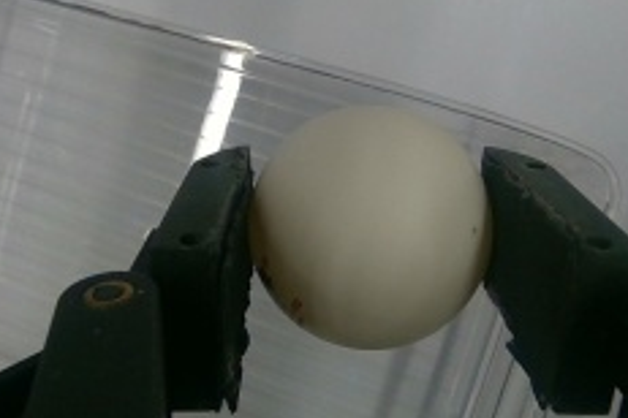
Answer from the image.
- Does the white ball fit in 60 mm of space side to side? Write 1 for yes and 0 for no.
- 1
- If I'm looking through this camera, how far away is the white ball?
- roughly 79 mm
